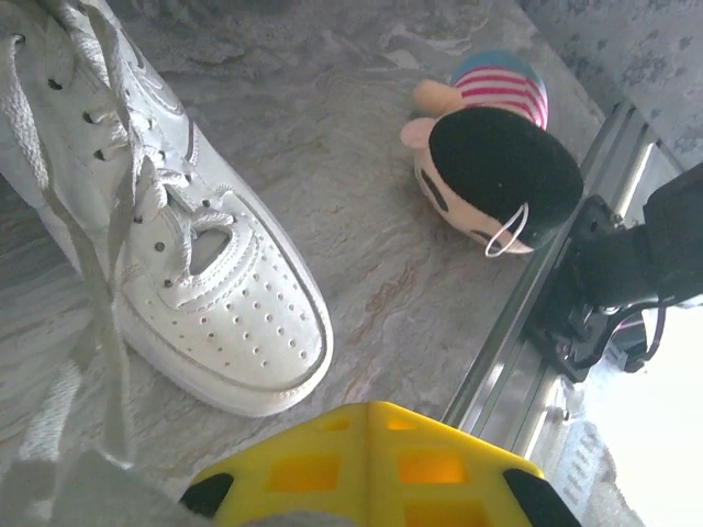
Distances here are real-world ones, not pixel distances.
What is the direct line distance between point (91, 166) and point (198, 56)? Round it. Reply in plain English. Around 16 cm.
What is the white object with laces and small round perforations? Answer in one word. Shoe
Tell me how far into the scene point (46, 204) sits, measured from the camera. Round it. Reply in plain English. Around 16 cm.
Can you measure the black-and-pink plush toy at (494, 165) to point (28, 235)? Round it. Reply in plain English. Close to 26 cm.
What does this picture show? A white lace-up shoe and a plush toy lie on a grey marbled surface, with a yellow gripper at the bottom edge and a metal rail holding a black mount on the right.
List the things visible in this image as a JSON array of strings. ["white lace-up shoe", "plush toy", "yellow gripper", "metal rail", "black mechanical mount", "grey marbled surface"]
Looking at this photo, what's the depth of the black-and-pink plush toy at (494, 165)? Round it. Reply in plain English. Somewhere near 27 cm.
